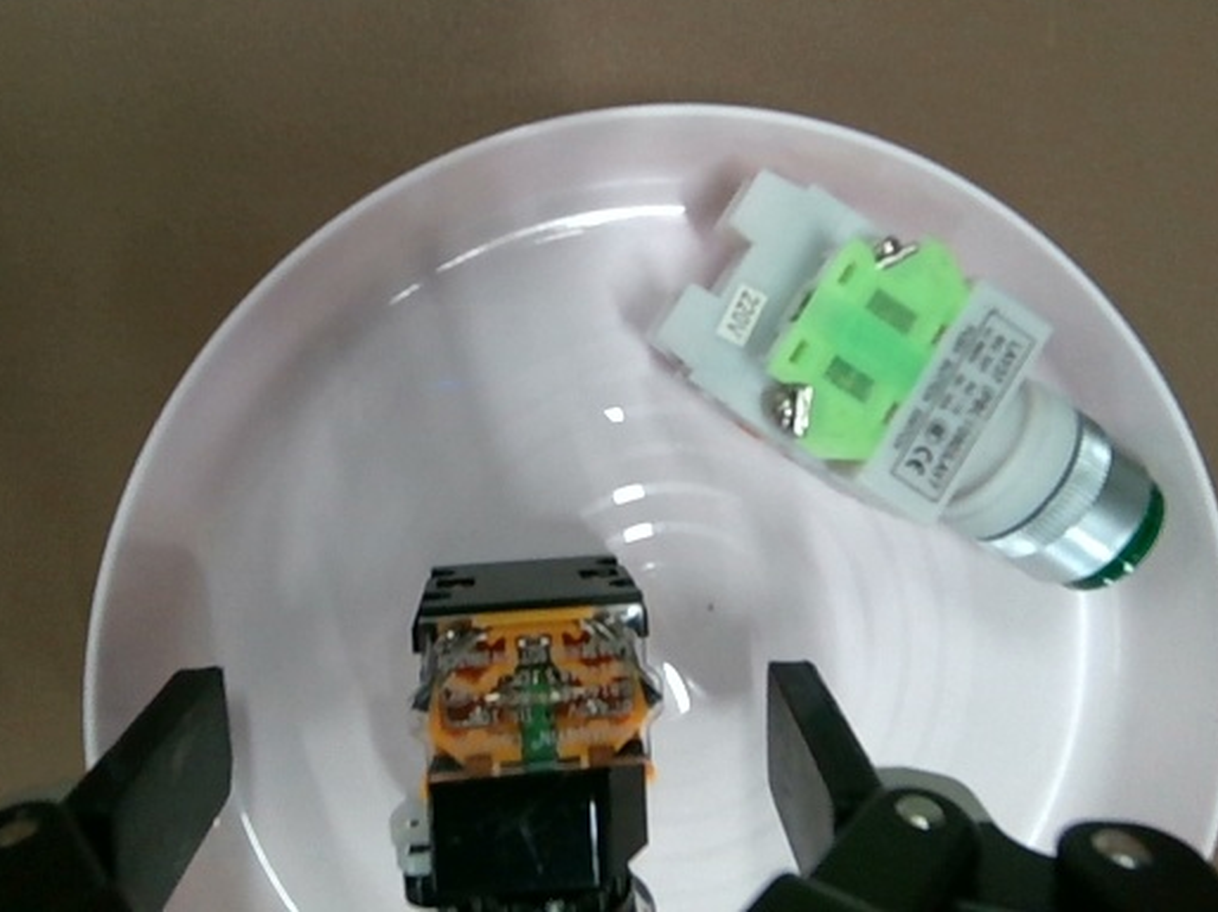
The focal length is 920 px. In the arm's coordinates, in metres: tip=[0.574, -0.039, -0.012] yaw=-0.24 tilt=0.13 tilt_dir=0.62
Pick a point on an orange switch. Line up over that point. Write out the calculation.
Orange switch: pixel (531, 721)
Where the gripper would land: (497, 681)
Gap right in the image ≈ 0.004 m
Gap up in the image ≈ 0.007 m (measured in the arm's xy plane; from this camera angle, the point appears below the landing spot)
Image right, in the arm's axes = (cos(yaw), sin(yaw)) = (cos(-0.24), sin(-0.24)) = (0.971, -0.238)
Image up, in the arm's axes = (-sin(yaw), cos(yaw)) = (0.238, 0.971)
Move = gap right × image right + gap up × image up = 0.004 × (0.971, -0.238) + 0.007 × (0.238, 0.971) = (0.006, 0.006) m
New position = tip + move = (0.574, -0.039) + (0.006, 0.006) = (0.580, -0.033) m
Distance to move = √(0.006² + 0.006²) = 0.008 m
Lined up before the move (within 0.02 m)? 0.008 < 0.02, so yes
